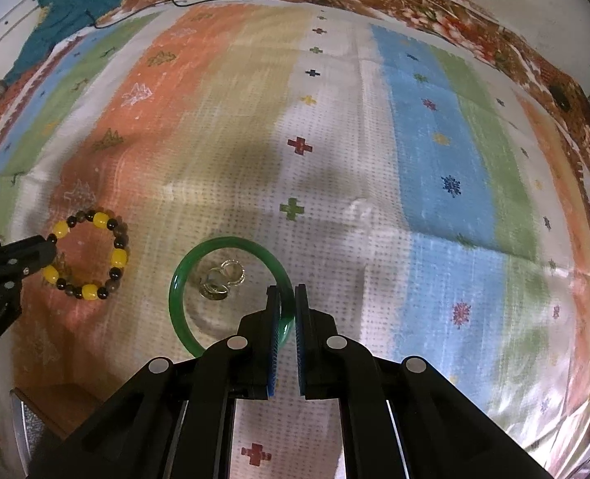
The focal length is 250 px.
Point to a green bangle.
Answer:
(177,294)

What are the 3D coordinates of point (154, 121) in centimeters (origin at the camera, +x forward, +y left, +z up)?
(19.1, 13.1, 10.9)

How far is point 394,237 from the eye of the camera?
0.165m

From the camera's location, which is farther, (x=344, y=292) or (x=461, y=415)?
(x=344, y=292)

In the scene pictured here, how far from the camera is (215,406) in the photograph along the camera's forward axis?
47mm

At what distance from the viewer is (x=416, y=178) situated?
19.1 cm

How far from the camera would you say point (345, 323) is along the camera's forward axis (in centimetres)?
15.0

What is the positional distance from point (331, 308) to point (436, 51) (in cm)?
45.9

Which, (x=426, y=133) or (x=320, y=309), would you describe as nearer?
(x=320, y=309)

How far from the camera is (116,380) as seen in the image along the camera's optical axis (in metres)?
0.124

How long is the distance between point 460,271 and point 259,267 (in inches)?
5.97

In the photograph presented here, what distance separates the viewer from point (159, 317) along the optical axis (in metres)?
0.144

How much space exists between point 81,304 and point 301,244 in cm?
17.4

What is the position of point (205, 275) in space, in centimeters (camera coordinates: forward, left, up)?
(15.5, 5.8, -2.3)

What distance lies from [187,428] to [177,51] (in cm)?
35.8

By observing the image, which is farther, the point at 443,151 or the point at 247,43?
the point at 247,43

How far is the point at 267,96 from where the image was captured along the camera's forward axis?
0.680ft

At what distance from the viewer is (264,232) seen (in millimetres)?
164
